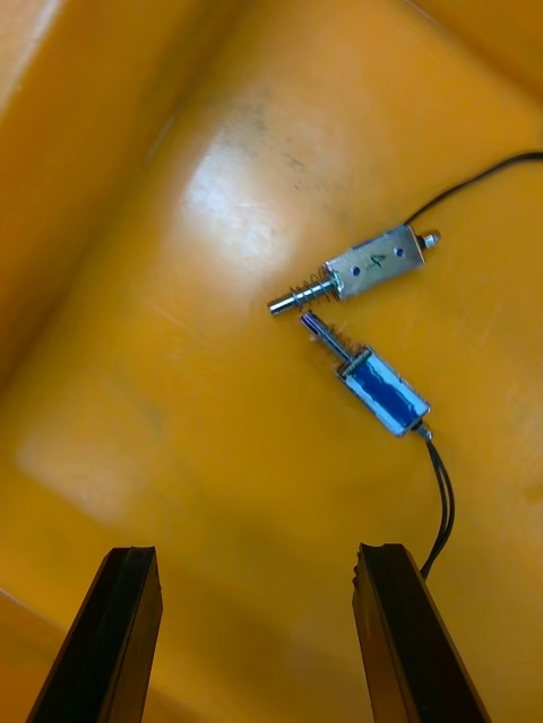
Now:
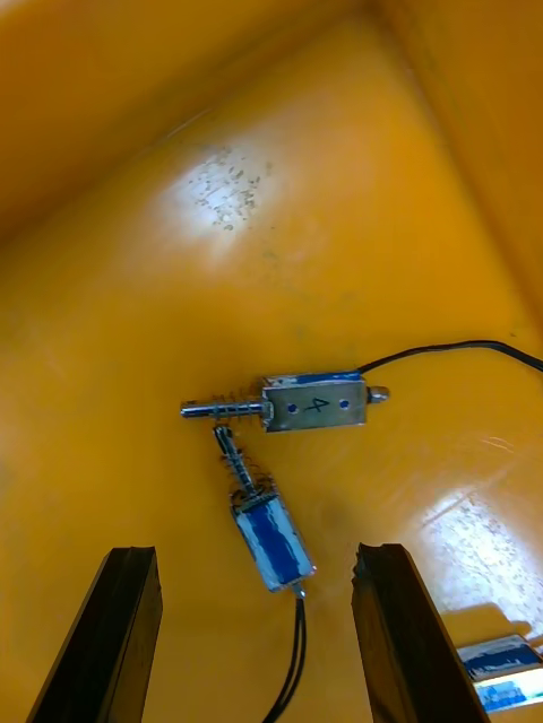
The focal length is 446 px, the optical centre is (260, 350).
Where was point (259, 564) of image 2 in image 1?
[379, 415]
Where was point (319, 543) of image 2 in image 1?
[431, 394]
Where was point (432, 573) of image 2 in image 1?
out of view
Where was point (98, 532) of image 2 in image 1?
[242, 439]
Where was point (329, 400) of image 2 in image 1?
[385, 253]
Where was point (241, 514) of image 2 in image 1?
[348, 377]
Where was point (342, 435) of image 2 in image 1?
[414, 291]
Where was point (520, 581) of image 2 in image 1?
out of view
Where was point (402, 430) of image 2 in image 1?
[468, 268]
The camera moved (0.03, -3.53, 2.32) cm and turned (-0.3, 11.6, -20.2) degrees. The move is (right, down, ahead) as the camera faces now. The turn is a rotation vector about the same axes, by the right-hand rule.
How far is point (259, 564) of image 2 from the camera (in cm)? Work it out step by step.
Match in image 1: (379, 415)
Lens distortion: small
With the camera's turn undone = (379, 415) rotated by (0.3, -11.6, 20.2) degrees = (260, 431)
Shift in y = 431 - 564 = -133 px
Pixels from centre = 431 - 350 = 81 px
Depth = (focal length · move down - pixels from centre · move ahead) / shift = (446 · (-3.53) - 81 · 2.32) / (-133) = (-1574.38 - 187.92) / (-133) = -1762.3 / (-133) = 13.3 cm
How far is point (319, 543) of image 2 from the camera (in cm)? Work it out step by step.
Match in image 1: (431, 394)
Lens distortion: small
With the camera's turn undone = (431, 394) rotated by (0.3, -11.6, 20.2) degrees = (312, 428)
Shift in y = 428 - 543 = -115 px
Pixels from centre = 428 - 350 = 78 px
Depth = (focal length · move down - pixels from centre · move ahead) / shift = (446 · (-3.53) - 78 · 2.32) / (-115) = (-1574.38 - 180.96) / (-115) = -1755.34 / (-115) = 15.3 cm
